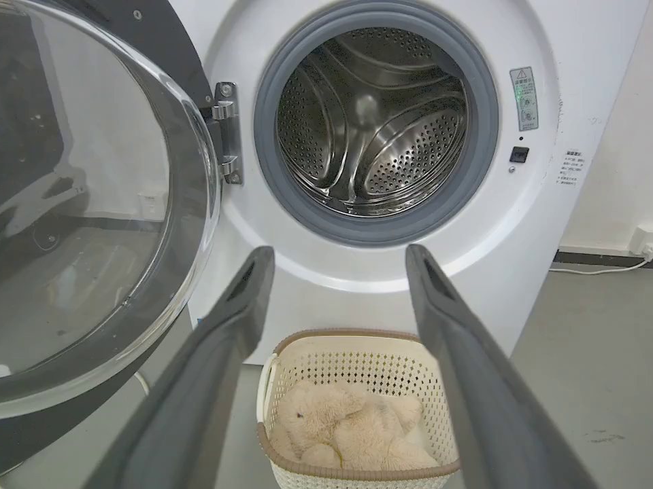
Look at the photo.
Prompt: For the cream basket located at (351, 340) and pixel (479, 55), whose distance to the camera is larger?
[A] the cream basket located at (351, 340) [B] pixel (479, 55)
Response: A

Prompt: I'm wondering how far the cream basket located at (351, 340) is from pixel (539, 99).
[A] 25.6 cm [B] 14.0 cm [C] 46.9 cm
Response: C

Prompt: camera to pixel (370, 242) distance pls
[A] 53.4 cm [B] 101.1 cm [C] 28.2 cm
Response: A

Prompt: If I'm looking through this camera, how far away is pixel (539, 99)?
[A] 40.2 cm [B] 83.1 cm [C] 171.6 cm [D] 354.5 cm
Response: A

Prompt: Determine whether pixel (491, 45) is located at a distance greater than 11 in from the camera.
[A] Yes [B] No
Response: A

